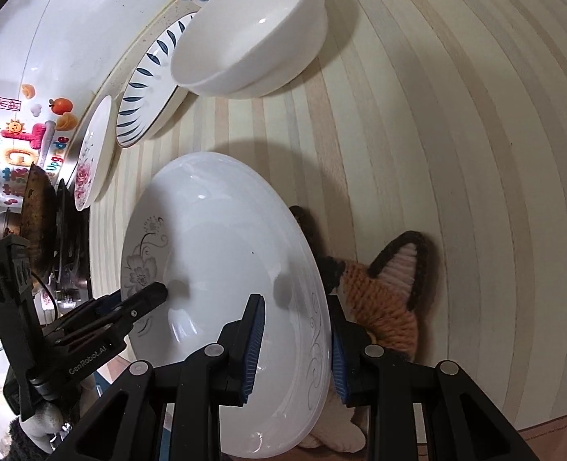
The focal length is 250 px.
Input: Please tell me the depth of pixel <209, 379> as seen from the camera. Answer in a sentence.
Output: The picture puts pixel <209, 379> at a depth of 60 millimeters.
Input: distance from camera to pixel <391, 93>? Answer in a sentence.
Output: The distance from the camera to pixel <391, 93> is 113 millimeters.
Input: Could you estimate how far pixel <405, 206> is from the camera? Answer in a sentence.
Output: In this image, the depth of pixel <405, 206> is roughly 109 millimeters.
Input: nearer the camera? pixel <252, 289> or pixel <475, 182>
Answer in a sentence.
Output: Out of pixel <252, 289> and pixel <475, 182>, closest to the camera is pixel <475, 182>.
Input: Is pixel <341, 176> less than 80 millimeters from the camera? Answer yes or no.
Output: no
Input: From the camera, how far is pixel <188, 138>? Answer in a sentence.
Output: Pixel <188, 138> sits 202 millimeters from the camera.
